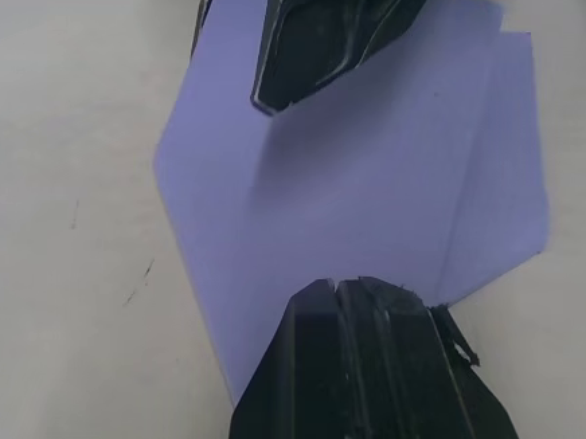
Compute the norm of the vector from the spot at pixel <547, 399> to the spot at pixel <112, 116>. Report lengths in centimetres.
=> 12.1
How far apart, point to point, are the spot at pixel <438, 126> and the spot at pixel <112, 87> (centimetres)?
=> 9.0
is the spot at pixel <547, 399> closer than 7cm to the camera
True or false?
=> false
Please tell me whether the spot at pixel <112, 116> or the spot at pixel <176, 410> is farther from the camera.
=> spot at pixel <112, 116>
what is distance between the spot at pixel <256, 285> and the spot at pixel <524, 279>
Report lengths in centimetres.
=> 5.3
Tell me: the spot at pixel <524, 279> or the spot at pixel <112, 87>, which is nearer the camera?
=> spot at pixel <524, 279>
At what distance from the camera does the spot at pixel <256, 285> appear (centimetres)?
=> 9.9
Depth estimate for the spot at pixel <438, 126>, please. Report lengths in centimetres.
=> 11.4
